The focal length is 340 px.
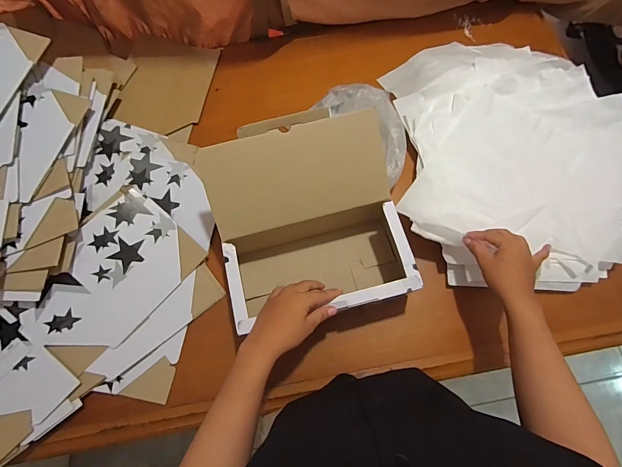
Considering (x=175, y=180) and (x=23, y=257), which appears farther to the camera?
(x=175, y=180)

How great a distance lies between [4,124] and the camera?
551 millimetres

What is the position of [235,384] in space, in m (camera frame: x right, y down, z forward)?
(-0.088, 0.175, 0.396)

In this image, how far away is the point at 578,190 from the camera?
609mm

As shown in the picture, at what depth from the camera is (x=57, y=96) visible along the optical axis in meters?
0.608

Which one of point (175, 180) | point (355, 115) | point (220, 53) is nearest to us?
point (355, 115)

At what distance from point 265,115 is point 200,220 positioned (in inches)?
11.24

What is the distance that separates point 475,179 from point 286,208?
0.355 metres

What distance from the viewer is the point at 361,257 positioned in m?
0.615

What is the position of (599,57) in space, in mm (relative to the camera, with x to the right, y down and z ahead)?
(1297, -792, 1505)

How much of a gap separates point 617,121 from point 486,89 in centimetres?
23.8

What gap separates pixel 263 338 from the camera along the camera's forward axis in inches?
16.69

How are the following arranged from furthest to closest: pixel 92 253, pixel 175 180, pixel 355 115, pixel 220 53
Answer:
pixel 220 53 > pixel 175 180 > pixel 92 253 > pixel 355 115

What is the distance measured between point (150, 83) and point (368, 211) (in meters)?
0.554

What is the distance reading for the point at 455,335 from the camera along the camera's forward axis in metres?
0.569

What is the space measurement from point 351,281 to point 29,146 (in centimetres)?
60.4

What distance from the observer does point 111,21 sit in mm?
725

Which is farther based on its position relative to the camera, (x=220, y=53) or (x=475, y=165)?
(x=220, y=53)

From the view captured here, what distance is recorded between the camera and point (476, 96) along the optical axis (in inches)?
25.73

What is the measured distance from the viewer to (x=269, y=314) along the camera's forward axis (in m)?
0.450

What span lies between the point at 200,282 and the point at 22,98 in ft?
1.482

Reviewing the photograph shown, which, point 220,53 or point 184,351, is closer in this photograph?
point 184,351

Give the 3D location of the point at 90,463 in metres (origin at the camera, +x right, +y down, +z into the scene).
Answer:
(-0.783, 0.817, 1.213)
